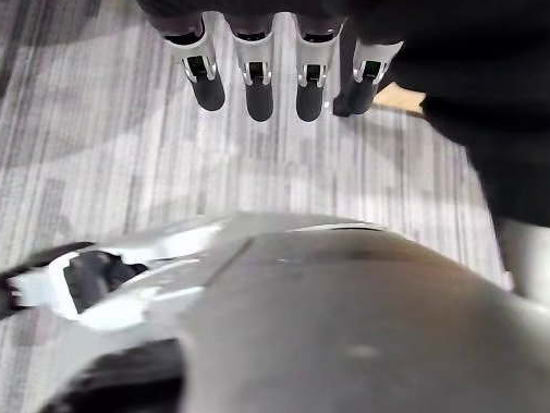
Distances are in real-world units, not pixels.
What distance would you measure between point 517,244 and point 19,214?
25.16 inches

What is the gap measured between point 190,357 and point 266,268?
2.17 inches

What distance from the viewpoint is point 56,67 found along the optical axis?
1.906 feet

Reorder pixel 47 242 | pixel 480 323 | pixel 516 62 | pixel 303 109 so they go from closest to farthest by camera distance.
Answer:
pixel 516 62
pixel 480 323
pixel 303 109
pixel 47 242

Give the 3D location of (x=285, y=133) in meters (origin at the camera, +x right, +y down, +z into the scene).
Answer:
(0.023, -0.147, 0.657)

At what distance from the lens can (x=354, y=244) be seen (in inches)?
6.69

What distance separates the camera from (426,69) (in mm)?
85

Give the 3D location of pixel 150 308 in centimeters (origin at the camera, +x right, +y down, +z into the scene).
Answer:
(-7.5, 6.2, 20.8)

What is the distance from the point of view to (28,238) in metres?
0.532

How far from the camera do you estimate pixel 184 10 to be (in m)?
0.088

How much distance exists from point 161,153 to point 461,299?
0.578 meters

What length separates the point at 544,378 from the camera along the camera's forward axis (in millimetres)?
77

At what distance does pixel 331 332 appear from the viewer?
0.106m

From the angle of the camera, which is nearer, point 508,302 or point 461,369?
point 461,369

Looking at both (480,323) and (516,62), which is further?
(480,323)

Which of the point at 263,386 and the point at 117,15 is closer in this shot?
the point at 263,386

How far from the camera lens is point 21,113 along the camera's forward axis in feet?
1.829

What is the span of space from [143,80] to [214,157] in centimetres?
19.0

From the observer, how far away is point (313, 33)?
0.135m

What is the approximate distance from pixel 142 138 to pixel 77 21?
242 mm

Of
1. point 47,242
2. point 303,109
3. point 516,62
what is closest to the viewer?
point 516,62

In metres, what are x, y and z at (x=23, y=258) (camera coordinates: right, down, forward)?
(-0.381, 0.079, 0.525)

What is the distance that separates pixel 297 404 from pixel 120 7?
2.434 ft
